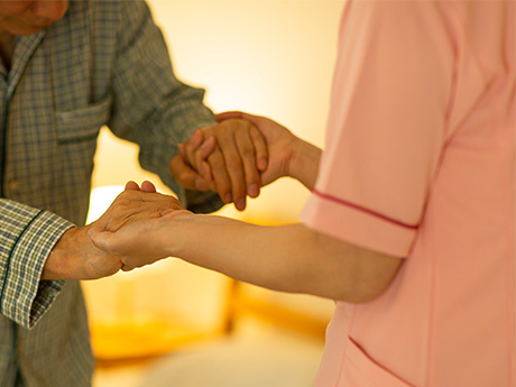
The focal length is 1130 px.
Can you tell how far the shirt cuff seen at (29,270) is from the camera? [centimetres] Round it. Just the number. -> 118
Report the depth value at the spot at pixel (333,288). [centimetres] Round it. Just the number. -> 97
i need the depth for the spot at pixel (390,183)
[centimetres] Round it. Just the number. -> 93
How far does the camera sit from the spot at pixel (45,127)? [centimetres] Round it. Just the number. -> 147
Quick one: depth of the spot at pixel (141,237)? [centimetres] Round it. Just the number. -> 109
